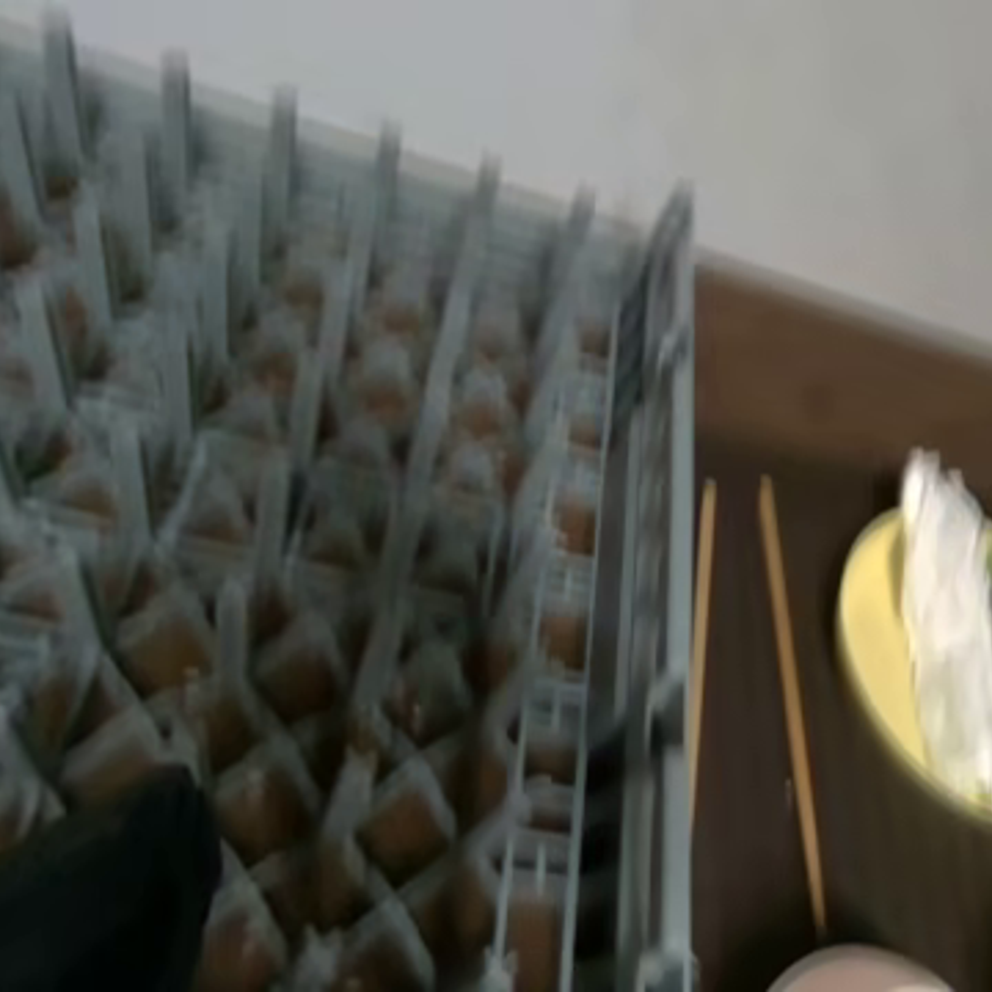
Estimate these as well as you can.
To approach the yellow plate @ x=874, y=637, should a gripper at the image's centre head left or right in the picture?
=> right
Should a hand pushing the chopstick @ x=770, y=511 toward the gripper rest on its left side, camera's view?
=> no
Going to the chopstick @ x=770, y=511 and then back again, does the gripper move leftward first, in the camera's view?
=> no
